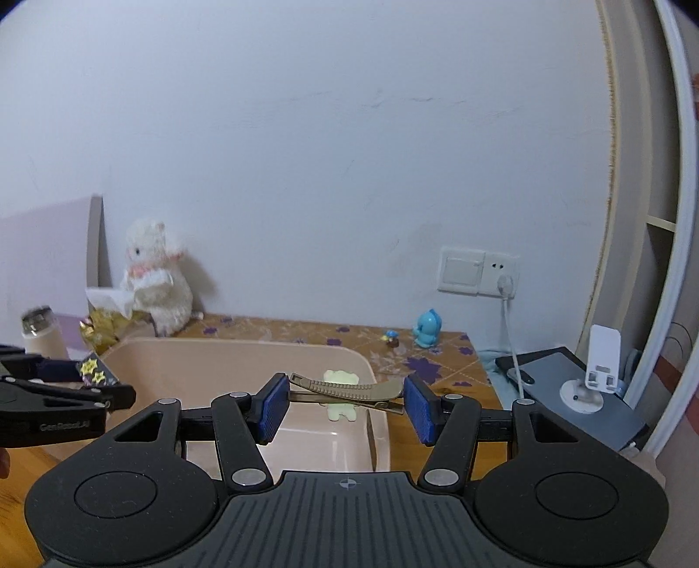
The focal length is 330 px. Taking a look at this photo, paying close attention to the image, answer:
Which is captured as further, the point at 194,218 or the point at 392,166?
the point at 194,218

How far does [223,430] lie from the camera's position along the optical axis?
0.245ft

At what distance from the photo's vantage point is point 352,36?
1.470 feet

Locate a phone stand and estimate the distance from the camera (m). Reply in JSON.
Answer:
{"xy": [600, 367], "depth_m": 0.415}

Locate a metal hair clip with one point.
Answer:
(349, 387)

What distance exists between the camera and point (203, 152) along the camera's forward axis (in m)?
0.547

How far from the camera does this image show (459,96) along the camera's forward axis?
18.99 inches

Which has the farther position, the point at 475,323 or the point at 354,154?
the point at 475,323

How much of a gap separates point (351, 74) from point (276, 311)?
495 millimetres

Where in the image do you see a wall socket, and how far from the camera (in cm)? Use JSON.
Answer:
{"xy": [479, 271], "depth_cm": 60.5}

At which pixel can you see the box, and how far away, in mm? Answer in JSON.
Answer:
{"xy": [93, 368], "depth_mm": 189}

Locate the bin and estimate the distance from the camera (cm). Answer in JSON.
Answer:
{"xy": [244, 349], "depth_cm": 34.1}

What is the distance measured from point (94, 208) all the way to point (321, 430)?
2.319 ft

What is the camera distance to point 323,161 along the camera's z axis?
1.801 ft

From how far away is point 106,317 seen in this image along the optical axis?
0.479 m

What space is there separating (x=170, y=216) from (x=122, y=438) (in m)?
0.664

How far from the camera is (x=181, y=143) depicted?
0.539 metres

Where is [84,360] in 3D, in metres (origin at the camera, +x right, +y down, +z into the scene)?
(-0.210, 0.043, 0.193)

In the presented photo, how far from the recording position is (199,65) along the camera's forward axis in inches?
18.61

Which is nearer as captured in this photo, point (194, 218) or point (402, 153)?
point (402, 153)

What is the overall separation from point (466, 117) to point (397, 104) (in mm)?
130

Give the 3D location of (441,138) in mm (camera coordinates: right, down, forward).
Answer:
(169, -305, 518)
